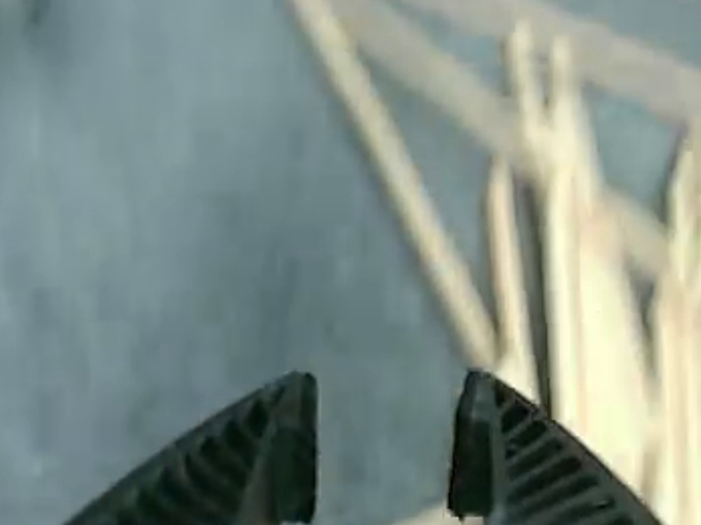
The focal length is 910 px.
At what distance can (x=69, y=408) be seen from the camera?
21.5cm

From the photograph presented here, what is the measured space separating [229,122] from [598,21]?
0.125m

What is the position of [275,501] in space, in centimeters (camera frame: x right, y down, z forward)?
(-0.9, 3.0, 11.8)

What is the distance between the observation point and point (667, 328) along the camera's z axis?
8.92 inches

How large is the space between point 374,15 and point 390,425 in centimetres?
13.7

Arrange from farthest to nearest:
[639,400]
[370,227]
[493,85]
[493,85], [370,227], [639,400]

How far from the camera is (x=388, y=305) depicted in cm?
23.3

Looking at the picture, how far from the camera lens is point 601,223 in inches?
9.67

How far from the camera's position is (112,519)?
0.316ft

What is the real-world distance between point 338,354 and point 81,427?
62 mm

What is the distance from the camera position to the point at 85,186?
24.8 centimetres

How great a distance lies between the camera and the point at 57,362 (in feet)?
0.726

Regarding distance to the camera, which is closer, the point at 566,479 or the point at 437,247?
the point at 566,479

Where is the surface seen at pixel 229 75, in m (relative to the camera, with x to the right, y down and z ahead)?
(-0.036, -0.056, 0.271)

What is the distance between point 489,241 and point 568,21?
9.2 cm

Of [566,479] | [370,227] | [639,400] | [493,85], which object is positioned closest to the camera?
[566,479]

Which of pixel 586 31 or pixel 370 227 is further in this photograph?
pixel 586 31

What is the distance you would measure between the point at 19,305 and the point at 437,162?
0.383 feet

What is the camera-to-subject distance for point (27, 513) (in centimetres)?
20.3

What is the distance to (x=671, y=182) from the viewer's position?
25.5cm

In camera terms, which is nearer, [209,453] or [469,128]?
[209,453]

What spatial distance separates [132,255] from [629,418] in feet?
0.427

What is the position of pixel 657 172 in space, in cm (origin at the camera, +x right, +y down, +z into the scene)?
(8.8, -2.6, 25.8)
